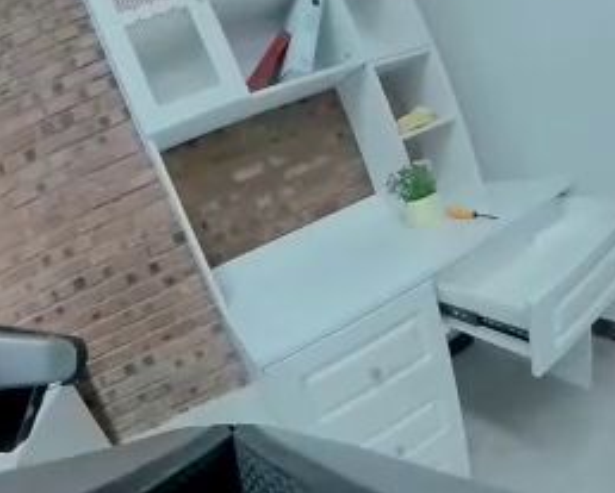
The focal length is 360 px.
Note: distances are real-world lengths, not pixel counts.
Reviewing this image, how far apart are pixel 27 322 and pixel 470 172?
5.332 feet

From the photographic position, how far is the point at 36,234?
97.6 centimetres

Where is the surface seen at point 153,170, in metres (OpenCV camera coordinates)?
(-0.506, -0.260, 1.113)

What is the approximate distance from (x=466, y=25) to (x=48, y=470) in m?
1.706

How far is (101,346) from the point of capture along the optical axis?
1.078 m

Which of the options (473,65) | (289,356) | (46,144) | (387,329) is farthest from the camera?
(473,65)

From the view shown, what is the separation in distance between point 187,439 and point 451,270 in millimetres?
759

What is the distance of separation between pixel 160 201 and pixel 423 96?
100.6 centimetres

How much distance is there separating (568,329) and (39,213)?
1419 millimetres

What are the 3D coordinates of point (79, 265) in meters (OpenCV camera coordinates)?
(-0.749, 0.062, 1.038)

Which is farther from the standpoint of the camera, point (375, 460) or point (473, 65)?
point (473, 65)

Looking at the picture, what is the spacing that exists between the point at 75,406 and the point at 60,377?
1042 mm

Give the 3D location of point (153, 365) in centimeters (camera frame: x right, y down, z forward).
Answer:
(-53.2, 42.6, 115.1)

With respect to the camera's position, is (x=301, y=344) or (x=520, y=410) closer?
(x=301, y=344)

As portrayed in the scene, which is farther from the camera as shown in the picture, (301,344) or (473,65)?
(473,65)

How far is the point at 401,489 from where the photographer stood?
69 mm

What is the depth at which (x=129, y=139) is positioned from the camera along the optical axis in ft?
3.523

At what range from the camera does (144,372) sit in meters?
1.139

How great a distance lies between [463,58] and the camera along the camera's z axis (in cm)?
139.7

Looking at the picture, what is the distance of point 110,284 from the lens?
1.081 meters

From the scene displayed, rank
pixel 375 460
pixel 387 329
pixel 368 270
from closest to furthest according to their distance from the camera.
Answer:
pixel 375 460
pixel 387 329
pixel 368 270

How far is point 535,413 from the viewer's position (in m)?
1.141

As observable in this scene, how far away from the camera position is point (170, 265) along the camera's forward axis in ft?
3.790
